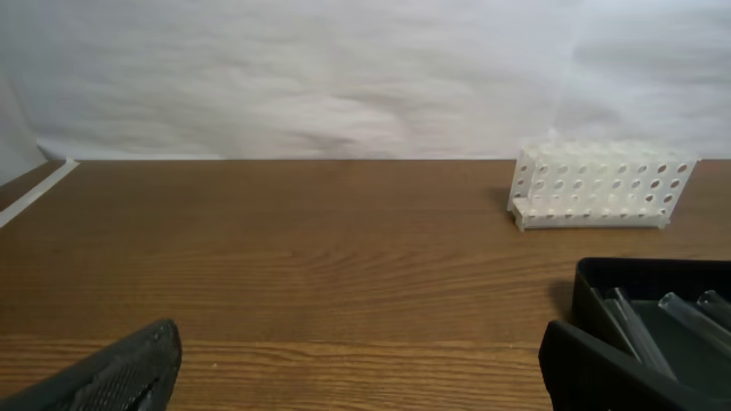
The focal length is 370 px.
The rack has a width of 10.2 cm.
